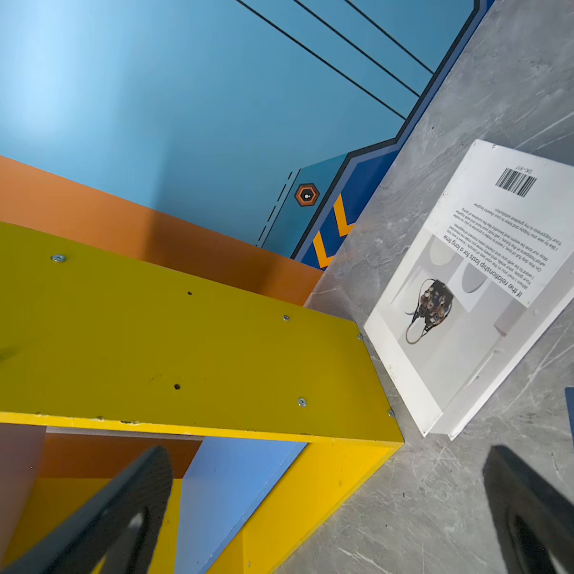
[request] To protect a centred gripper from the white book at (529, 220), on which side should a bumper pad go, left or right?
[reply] Right.
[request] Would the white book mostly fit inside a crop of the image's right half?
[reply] Yes.
